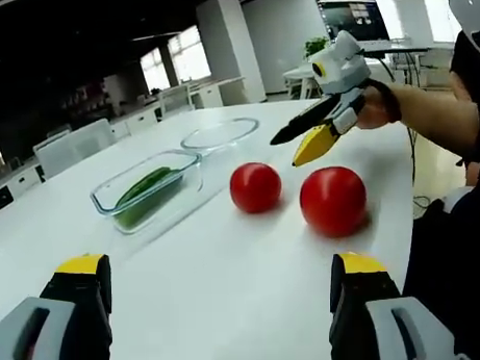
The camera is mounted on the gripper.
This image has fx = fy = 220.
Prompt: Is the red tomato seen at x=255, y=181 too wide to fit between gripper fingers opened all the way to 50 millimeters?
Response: Yes

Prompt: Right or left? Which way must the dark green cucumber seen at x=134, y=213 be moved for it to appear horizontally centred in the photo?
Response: Right

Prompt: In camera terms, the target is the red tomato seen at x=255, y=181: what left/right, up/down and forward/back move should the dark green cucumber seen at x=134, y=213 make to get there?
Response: Right 172 millimeters, then up 59 millimeters, then back 44 millimeters

